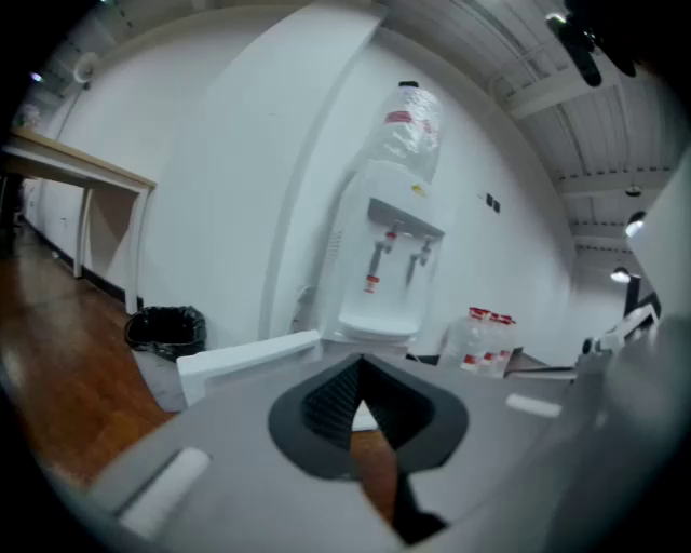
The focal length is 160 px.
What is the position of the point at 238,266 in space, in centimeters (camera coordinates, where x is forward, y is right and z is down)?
(43.6, -33.0, -2.5)

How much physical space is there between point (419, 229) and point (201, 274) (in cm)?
65.1

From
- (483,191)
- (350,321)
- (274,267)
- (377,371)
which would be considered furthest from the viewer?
(483,191)

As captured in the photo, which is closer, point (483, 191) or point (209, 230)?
point (209, 230)

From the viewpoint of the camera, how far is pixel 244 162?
39.6cm

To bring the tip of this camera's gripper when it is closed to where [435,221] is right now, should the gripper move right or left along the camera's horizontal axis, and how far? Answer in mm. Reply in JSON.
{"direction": "right", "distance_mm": 219}

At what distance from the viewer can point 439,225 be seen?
0.385m

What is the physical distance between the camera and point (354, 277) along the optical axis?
373 millimetres

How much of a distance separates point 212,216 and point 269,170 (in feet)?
0.740

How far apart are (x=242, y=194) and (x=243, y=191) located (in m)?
0.011

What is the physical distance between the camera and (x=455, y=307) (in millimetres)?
936

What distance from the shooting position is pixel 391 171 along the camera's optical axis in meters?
0.330

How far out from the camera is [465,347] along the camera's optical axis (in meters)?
0.770

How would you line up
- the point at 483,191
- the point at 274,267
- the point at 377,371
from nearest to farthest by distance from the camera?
the point at 377,371
the point at 274,267
the point at 483,191

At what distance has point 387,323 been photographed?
408 millimetres

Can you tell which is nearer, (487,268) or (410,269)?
(410,269)

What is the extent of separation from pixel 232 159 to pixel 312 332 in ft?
1.870

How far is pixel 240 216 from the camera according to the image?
41.9 centimetres

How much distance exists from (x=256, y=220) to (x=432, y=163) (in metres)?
0.573

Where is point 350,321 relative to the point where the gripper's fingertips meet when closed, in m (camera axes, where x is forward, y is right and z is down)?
(0.247, -0.002, 0.052)

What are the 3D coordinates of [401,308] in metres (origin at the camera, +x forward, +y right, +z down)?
(0.425, 0.145, 0.092)

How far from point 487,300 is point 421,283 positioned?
1.084 meters

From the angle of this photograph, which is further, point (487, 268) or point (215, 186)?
point (487, 268)

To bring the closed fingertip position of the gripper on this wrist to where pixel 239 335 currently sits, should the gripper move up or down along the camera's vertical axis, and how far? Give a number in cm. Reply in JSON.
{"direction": "down", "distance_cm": 14.7}

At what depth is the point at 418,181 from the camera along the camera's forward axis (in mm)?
352

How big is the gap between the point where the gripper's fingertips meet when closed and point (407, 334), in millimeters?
322

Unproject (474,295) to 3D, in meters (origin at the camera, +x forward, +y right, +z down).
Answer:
(0.978, 0.897, 0.148)
